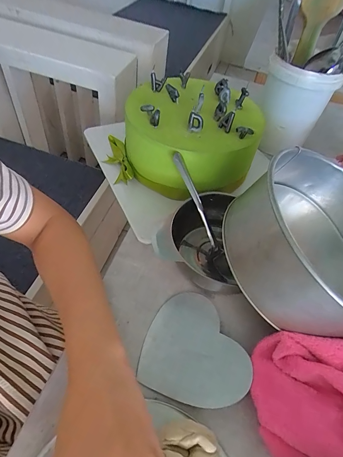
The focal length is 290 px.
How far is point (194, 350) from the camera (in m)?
0.276
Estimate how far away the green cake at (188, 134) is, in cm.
41.7
